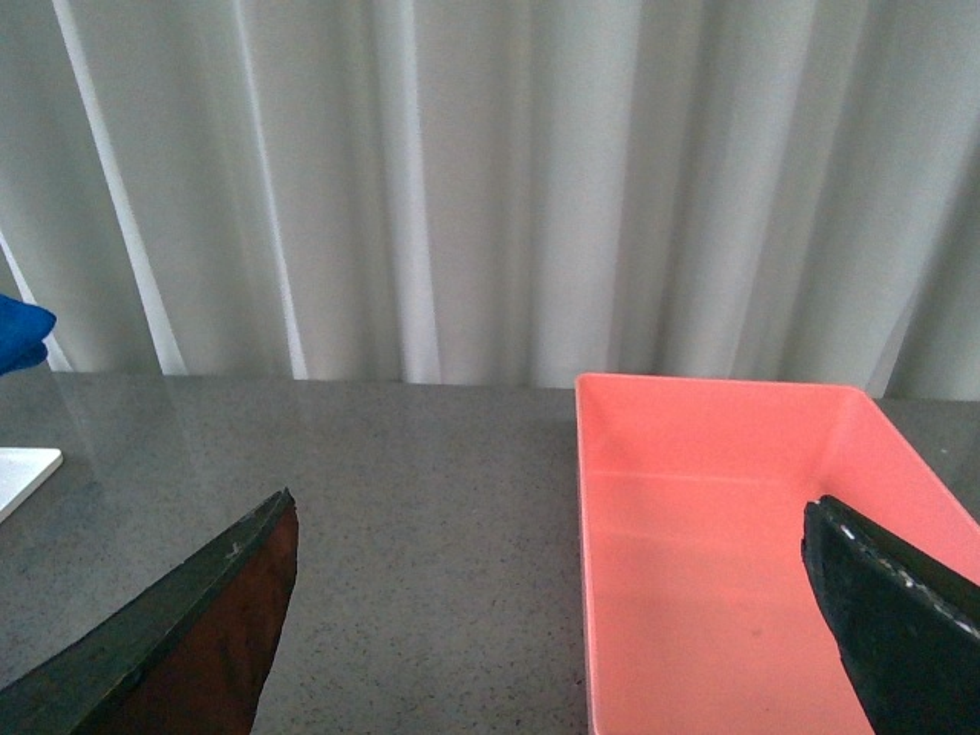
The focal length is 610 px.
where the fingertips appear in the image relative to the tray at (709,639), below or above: above
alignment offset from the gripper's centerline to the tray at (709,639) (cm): right by 14.3 and down by 29.7
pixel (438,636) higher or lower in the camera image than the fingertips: lower
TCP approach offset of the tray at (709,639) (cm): 19.5
